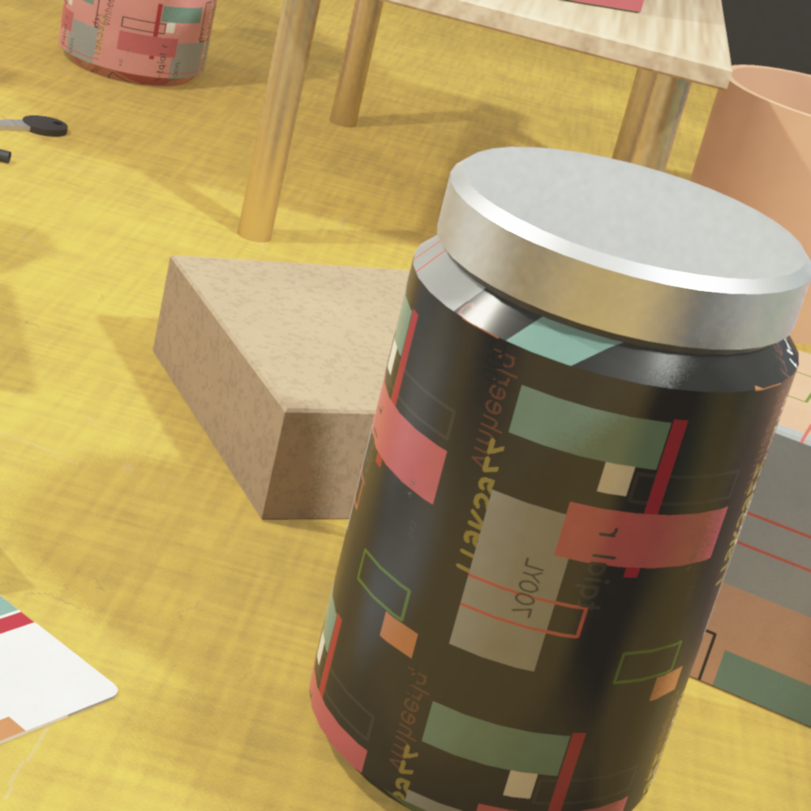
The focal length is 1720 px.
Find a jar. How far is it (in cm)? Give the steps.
Location: (554, 482)
Opposite edges: (367, 449), (736, 539)
Size in pixels = sqrt((736 - 367)**2 + (539 - 449)**2) = 380 px
Real size ~ 7.5 cm
Depth = focal length * real size / size in pixels = 1720 * 7.5 / 380 = 33.9 cm
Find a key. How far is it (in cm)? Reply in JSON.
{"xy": [36, 126], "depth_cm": 70.3}
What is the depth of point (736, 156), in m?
0.671
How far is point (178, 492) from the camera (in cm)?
45.5
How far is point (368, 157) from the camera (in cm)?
78.2
